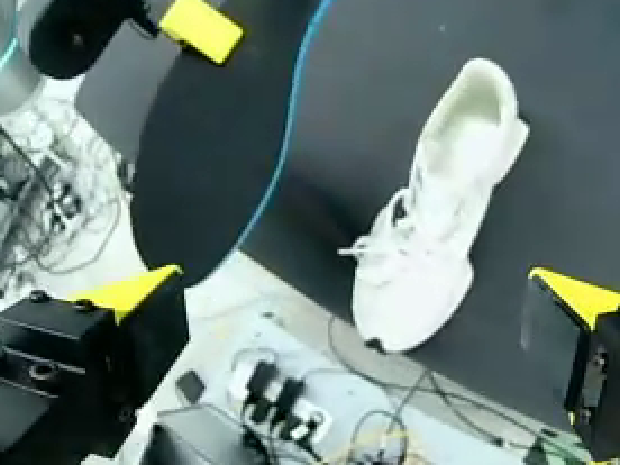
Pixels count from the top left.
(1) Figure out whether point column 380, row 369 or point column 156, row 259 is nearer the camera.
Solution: Point column 156, row 259, I think.
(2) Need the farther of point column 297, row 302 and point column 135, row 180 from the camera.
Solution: Point column 297, row 302, it's more distant.
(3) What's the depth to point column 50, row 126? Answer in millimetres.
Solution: Approximately 1675 millimeters.
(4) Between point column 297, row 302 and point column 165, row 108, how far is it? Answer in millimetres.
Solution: Straight line: 1088 millimeters.
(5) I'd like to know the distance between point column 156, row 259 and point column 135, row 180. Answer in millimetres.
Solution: I'd say 46 millimeters.
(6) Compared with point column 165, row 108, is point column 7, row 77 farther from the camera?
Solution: Yes
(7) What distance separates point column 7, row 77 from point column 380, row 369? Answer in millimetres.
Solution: About 1011 millimeters, straight-line.
